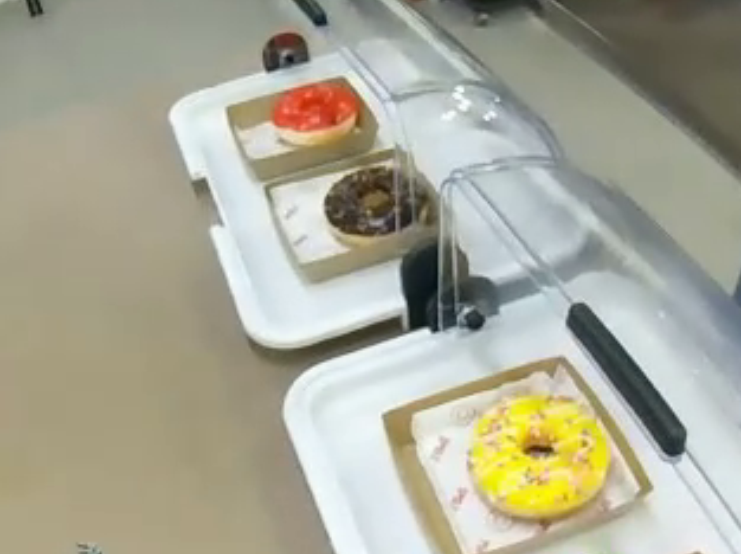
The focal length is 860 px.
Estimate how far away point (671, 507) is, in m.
0.518
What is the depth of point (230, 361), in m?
0.699
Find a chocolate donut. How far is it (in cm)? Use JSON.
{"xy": [375, 202], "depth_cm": 76.7}
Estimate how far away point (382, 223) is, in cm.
75.0
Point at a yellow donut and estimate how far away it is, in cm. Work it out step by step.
Position in the image: (538, 458)
Edge pixels: (469, 458), (609, 458)
Span in the image = 609 − 469 = 140 px
Physical span ≈ 9.3 cm
Distance = focal length × physical span / span in the image = 860 × 9.3 / 140 = 57.1 cm
